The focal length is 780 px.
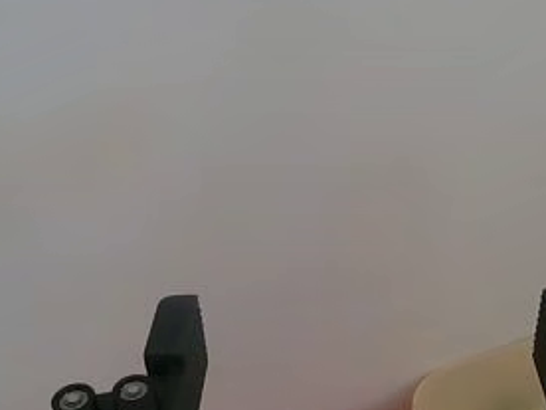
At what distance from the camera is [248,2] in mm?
339

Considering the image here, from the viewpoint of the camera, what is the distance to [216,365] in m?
0.41

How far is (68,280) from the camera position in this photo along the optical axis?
353mm

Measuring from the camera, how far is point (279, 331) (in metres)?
0.42

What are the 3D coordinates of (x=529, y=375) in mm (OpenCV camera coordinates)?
(179, 119, 525)

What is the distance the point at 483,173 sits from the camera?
0.44m

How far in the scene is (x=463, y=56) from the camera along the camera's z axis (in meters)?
0.40

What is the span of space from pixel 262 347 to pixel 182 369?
26.8 centimetres

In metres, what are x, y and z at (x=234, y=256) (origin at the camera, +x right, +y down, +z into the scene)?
(-0.018, 0.026, 0.388)

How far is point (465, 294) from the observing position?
47.7 cm

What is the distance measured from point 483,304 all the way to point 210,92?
24.2 cm

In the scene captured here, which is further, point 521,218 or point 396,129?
point 521,218

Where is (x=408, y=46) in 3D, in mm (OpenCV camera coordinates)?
(67, -78, 385)

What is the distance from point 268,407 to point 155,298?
0.11 meters

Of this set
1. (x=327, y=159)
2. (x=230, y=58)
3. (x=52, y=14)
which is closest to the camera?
(x=52, y=14)

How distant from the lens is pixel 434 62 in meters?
0.40

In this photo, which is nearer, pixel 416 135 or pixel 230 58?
pixel 230 58

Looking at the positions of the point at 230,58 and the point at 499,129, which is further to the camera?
the point at 499,129

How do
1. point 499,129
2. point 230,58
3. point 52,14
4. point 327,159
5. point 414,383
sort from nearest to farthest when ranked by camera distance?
point 52,14 → point 230,58 → point 327,159 → point 499,129 → point 414,383

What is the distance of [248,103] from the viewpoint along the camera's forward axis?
358mm

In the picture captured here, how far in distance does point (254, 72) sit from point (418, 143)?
106 millimetres

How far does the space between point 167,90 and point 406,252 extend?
0.572ft

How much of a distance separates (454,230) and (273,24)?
0.17 metres
